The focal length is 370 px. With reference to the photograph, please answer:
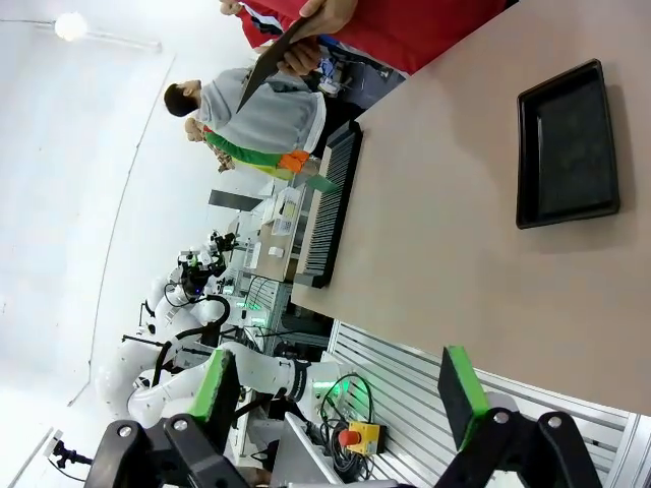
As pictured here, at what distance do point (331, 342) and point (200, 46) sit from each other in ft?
16.865

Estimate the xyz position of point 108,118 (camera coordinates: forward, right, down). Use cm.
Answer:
(448.1, -322.9, -197.4)

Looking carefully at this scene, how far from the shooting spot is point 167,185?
4.976 meters

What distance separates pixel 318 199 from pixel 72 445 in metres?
3.810

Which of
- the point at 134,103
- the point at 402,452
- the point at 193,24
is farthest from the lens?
the point at 134,103

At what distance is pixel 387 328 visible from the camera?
2.156 feet

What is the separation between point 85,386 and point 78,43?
17.303 ft

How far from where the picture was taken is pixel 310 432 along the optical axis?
3.813ft

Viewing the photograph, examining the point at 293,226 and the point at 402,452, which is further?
the point at 293,226

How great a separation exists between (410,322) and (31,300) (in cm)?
571.3

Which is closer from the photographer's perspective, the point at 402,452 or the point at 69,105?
the point at 402,452

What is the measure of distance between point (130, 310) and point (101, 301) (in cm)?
47.5

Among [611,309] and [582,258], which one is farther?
[582,258]

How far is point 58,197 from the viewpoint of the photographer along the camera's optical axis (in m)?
4.245

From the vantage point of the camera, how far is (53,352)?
424.9cm

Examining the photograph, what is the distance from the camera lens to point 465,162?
555 millimetres

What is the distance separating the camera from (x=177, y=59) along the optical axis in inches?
191.45

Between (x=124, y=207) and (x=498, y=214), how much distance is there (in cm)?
533.8

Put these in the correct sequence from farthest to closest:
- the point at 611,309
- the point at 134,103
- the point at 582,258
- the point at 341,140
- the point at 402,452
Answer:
the point at 134,103 > the point at 341,140 > the point at 402,452 > the point at 582,258 > the point at 611,309

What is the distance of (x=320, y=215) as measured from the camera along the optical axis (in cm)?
110.5

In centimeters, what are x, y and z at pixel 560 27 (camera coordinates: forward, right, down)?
(37.9, 33.7, -32.4)

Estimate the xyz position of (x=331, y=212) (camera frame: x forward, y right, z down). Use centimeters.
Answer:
(102.3, 1.1, -11.0)

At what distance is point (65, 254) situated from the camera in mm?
4341
